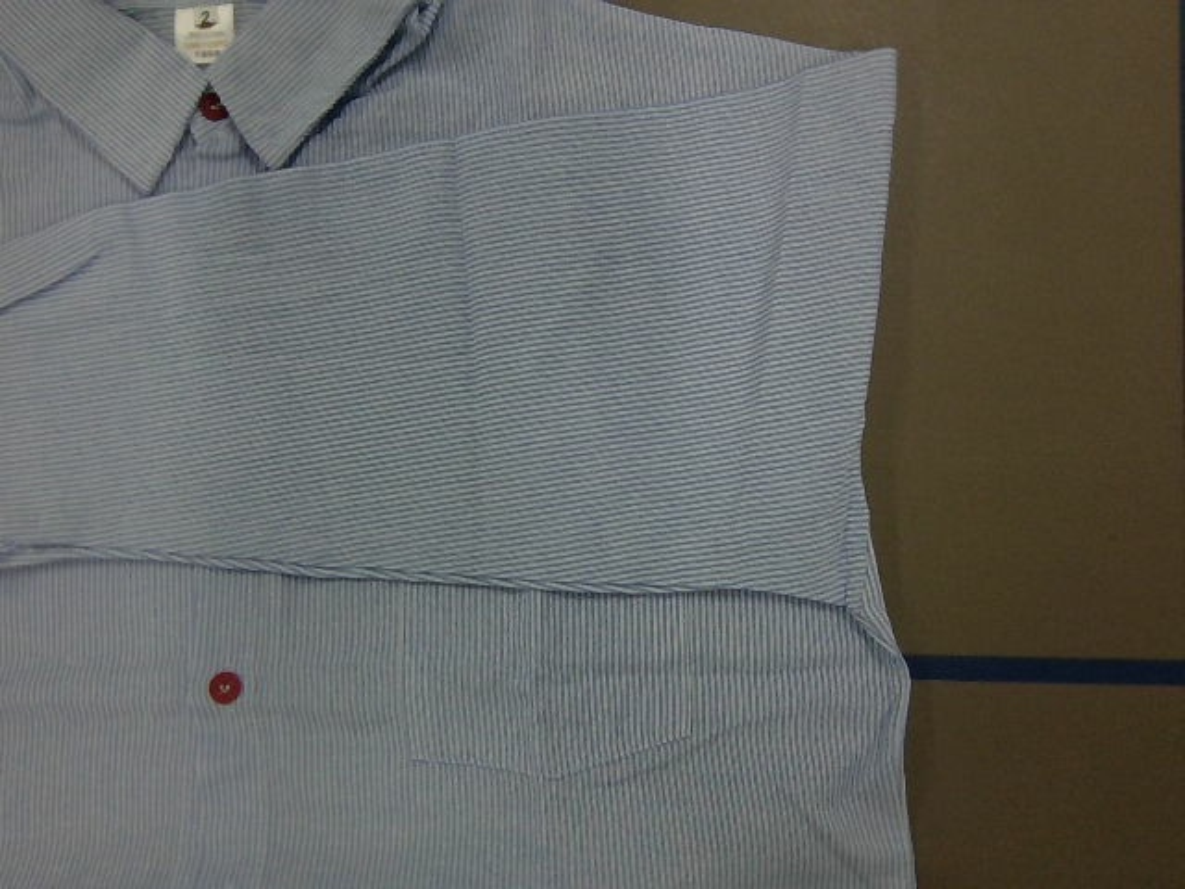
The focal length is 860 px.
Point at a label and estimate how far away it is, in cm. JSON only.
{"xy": [204, 28], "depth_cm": 36.4}
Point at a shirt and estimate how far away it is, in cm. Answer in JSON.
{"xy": [434, 310], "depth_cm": 35.2}
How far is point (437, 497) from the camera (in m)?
0.345
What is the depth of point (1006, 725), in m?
0.333
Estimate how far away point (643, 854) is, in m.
0.326
